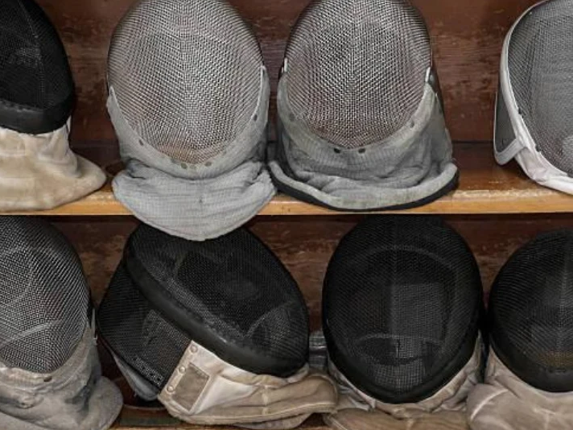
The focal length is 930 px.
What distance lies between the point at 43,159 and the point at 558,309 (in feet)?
2.95

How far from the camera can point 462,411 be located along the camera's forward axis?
1.70 metres

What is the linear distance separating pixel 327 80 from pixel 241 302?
0.44 meters

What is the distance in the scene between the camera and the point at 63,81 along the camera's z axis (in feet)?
5.02

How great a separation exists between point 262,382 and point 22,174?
0.55m

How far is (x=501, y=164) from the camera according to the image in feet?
5.39

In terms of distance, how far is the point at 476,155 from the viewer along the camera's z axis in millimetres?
1764

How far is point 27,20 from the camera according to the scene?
1514 mm

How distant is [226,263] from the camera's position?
1664mm

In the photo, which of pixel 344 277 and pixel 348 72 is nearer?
pixel 348 72

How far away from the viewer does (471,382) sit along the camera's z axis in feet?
5.65

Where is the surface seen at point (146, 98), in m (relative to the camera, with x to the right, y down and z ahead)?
(-0.22, -0.18, 1.45)

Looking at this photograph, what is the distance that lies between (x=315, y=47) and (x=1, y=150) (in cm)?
52

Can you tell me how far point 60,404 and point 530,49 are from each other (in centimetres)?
101

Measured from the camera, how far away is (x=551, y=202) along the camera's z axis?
59.8 inches

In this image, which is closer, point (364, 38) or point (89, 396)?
point (364, 38)

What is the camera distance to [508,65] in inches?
61.1

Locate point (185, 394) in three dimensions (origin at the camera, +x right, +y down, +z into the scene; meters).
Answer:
(-0.18, 0.32, 1.66)

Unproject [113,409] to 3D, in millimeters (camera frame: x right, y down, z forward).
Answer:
(-318, 358, 1720)

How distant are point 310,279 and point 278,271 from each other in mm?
378
